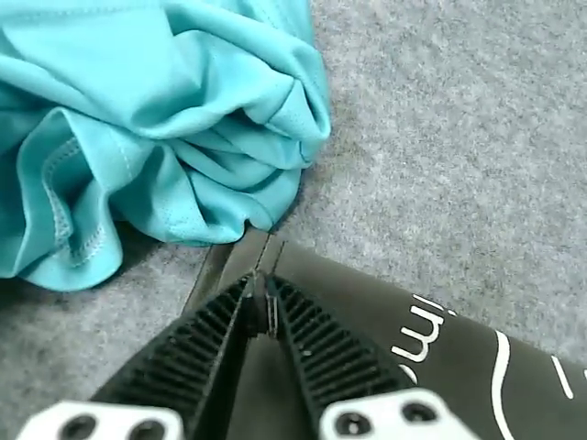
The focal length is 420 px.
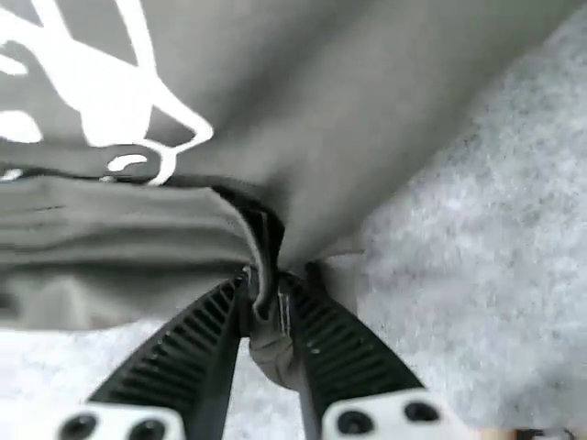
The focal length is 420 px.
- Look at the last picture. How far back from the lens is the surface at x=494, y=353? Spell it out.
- Eighteen centimetres.
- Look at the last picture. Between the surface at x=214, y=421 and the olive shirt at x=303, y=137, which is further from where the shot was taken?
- The olive shirt at x=303, y=137.
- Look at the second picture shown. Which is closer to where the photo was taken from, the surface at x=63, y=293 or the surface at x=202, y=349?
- The surface at x=202, y=349.
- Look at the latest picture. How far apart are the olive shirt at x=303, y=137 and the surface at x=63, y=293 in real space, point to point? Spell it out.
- Ten centimetres.
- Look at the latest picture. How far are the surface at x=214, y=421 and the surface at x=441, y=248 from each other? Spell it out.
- Eleven centimetres.
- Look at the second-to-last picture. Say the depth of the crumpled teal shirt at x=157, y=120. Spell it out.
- Fourteen centimetres.
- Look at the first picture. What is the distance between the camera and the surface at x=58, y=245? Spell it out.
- Fifteen centimetres.
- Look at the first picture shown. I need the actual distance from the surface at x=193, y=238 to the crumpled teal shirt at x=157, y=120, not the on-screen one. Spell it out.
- Four centimetres.
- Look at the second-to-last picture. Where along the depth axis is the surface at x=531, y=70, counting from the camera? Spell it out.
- Twenty-two centimetres.
